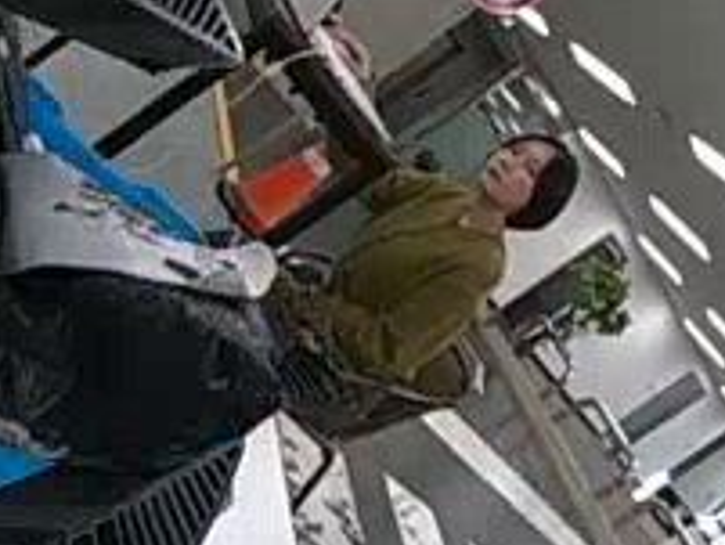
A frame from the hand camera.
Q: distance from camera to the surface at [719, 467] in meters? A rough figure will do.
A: ~8.2 m
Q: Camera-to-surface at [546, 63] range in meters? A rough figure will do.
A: ~8.1 m
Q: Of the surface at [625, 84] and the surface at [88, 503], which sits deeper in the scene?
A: the surface at [625, 84]
